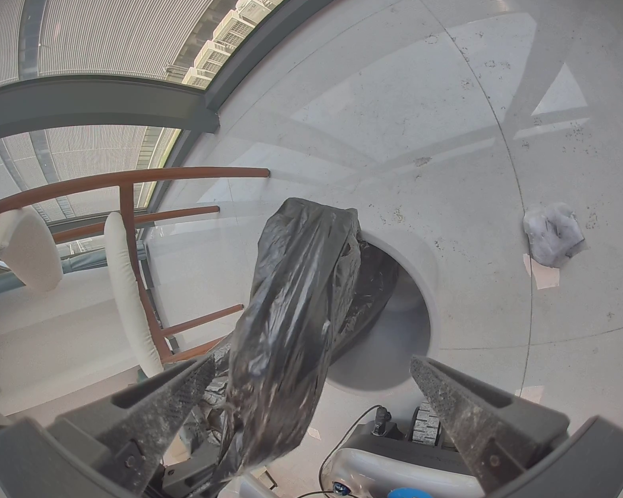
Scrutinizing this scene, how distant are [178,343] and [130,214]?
223.5cm

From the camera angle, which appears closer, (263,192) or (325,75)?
(325,75)

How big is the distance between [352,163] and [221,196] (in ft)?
1.892

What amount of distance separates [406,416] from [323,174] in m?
0.704

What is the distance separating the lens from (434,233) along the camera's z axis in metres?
0.366

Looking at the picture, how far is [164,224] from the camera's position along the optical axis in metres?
1.372

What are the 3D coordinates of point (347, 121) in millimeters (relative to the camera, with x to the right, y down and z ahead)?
(83, -296, 432)

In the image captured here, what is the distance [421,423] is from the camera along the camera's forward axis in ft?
1.054

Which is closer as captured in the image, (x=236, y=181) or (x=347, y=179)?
(x=347, y=179)

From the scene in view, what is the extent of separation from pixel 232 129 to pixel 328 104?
1.403 ft

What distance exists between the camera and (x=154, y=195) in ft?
4.377

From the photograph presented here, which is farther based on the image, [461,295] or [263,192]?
[263,192]

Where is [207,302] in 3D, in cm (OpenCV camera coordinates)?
(-60.3, 30.1, 108.8)

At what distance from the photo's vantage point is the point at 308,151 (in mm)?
511

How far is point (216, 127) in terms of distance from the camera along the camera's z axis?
742mm

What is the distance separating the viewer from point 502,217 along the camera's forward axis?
0.283 metres

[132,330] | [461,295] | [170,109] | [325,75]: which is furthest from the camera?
[170,109]

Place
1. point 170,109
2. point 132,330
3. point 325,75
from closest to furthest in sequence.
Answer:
point 132,330 → point 325,75 → point 170,109

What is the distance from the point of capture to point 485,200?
29.8 cm

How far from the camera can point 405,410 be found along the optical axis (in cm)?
45.1

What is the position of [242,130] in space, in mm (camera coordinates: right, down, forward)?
(-248, -423, 662)

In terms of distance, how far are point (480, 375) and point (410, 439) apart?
0.209 metres

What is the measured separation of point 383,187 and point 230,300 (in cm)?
80.5
